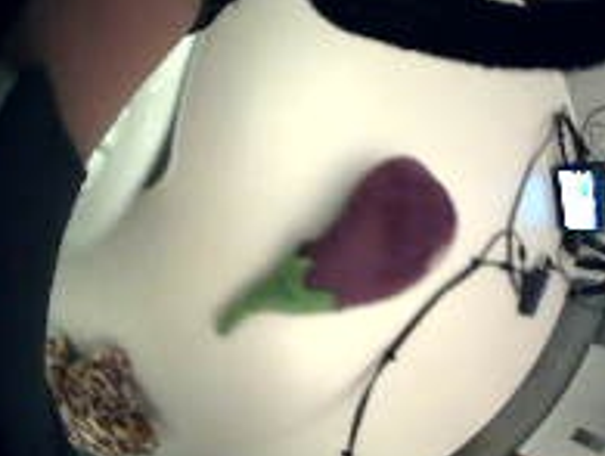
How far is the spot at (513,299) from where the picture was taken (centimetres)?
roughly 29.0 cm
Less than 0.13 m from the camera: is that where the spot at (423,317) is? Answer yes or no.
no
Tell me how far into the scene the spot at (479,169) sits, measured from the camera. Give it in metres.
roughly 0.259 m
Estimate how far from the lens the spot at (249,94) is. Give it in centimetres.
roughly 19.8 cm
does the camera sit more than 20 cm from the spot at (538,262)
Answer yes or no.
yes
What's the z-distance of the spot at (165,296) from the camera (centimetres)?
roughly 19.9 cm
